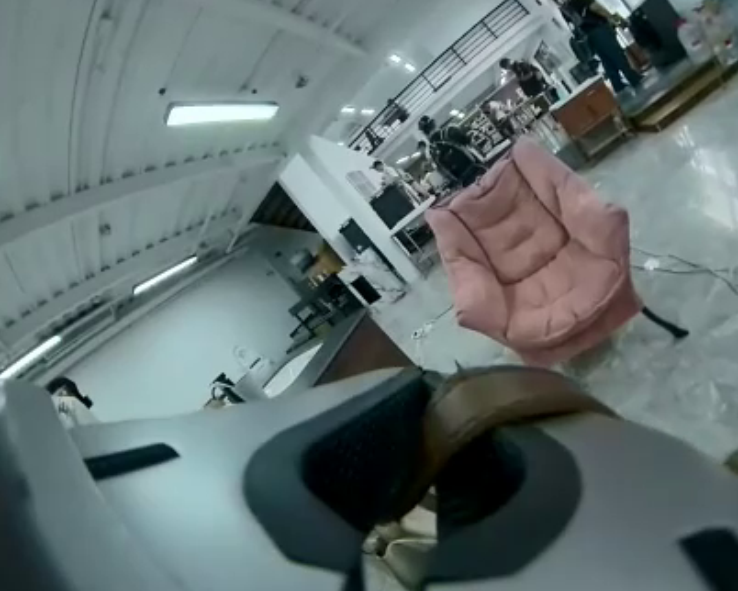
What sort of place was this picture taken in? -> It looks like a large indoor workshop or open workspace with a high white ceiling.
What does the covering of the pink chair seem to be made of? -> Soft padded fabric
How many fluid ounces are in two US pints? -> 32 fluid ounces
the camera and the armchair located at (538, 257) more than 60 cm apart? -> Yes.
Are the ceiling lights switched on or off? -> The ceiling lights are switched on.
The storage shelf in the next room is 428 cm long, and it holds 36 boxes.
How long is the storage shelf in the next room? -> 428 cm
